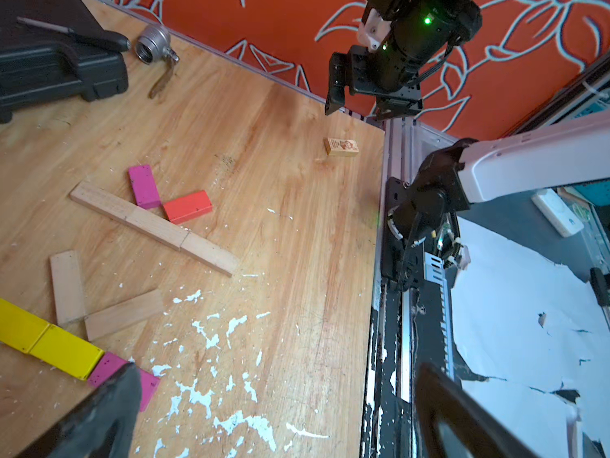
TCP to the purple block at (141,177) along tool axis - 30.3 cm
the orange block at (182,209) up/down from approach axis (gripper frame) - Down by 7.1 cm
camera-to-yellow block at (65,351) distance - 27.2 cm
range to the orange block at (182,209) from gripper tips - 31.6 cm
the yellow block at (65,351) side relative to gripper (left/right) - Left
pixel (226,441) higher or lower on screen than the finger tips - Lower
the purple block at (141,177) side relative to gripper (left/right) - Left
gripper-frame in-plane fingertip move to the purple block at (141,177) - Left by 19.0 cm / down by 3.6 cm
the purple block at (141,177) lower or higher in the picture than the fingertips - Higher
